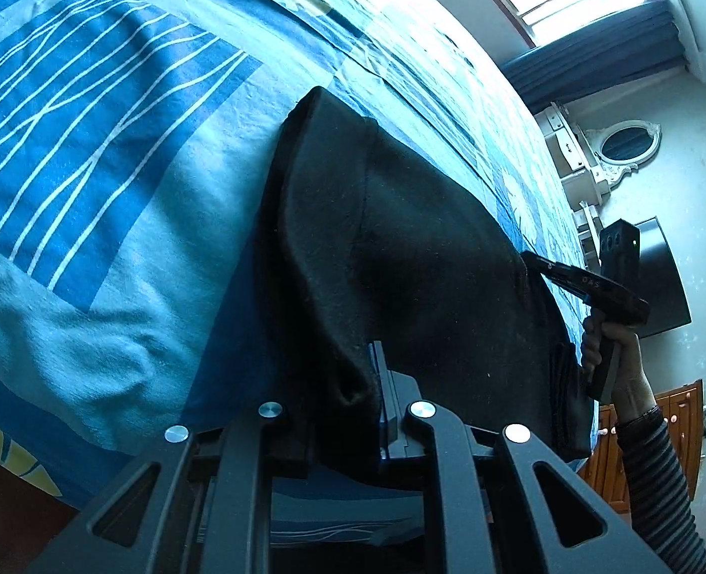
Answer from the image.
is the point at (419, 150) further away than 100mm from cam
yes

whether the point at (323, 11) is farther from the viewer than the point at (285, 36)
yes

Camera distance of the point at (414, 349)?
134mm

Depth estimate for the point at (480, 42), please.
2042mm

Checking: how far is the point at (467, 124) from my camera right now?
349mm

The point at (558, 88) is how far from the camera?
2112mm

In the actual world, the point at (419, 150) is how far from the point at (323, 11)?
178mm

